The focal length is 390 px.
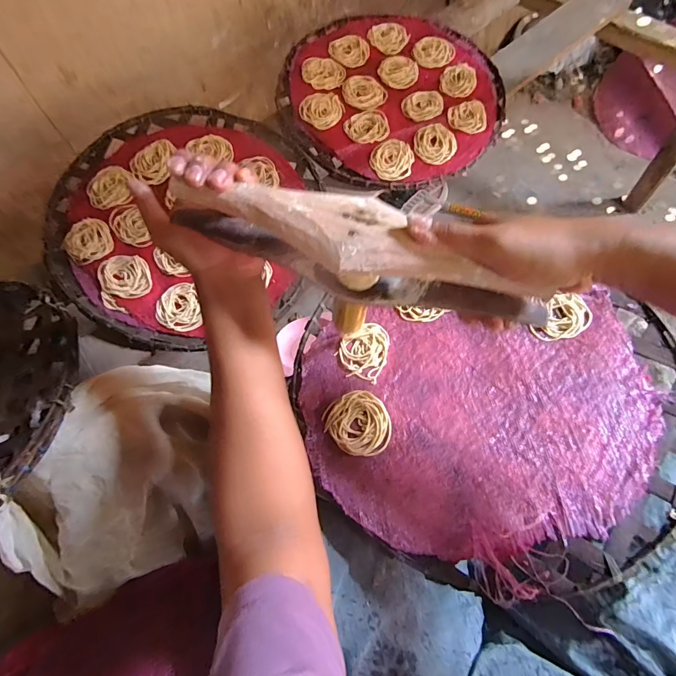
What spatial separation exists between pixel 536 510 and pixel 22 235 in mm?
1013

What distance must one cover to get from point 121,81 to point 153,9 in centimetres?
13.0

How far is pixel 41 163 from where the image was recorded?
29.07 inches

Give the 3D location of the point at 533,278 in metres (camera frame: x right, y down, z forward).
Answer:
(0.129, -0.038, 0.257)

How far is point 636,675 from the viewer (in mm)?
360

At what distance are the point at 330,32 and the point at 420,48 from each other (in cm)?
17.2

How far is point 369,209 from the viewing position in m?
0.296

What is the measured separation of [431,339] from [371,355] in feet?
0.244

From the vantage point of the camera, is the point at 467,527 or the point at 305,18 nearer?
the point at 467,527

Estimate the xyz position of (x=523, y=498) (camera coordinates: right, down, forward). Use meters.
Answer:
(0.175, 0.151, 0.360)

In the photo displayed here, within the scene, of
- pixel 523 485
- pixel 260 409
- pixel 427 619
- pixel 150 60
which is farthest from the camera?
pixel 150 60

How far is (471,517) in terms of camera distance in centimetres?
35.7

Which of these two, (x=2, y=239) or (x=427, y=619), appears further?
(x=2, y=239)

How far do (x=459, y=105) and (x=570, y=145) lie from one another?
62.4 centimetres

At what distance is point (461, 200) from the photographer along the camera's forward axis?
1.096 meters

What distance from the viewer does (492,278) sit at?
0.273 metres

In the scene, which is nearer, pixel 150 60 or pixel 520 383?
pixel 520 383

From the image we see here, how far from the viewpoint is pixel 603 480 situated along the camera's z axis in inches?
14.17

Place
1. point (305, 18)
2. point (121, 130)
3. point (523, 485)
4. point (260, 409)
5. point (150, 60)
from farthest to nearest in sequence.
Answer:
1. point (305, 18)
2. point (150, 60)
3. point (121, 130)
4. point (523, 485)
5. point (260, 409)

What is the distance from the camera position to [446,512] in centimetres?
36.1

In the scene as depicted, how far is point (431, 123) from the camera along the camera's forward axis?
0.673m

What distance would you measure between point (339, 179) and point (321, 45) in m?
0.284

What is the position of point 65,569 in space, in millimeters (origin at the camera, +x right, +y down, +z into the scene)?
(-355, 303, 511)
